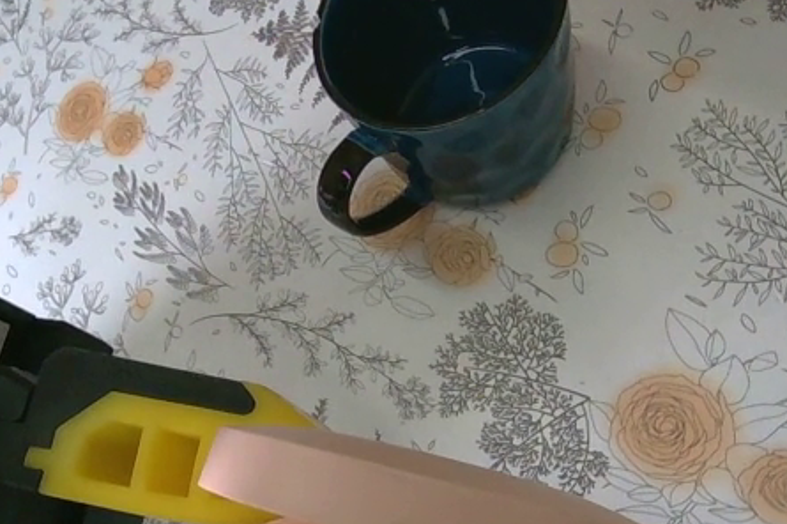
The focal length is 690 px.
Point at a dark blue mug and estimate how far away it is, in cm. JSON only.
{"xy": [443, 34], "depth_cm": 29.8}
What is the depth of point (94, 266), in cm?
38.6
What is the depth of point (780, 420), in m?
0.24
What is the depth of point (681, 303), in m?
0.26
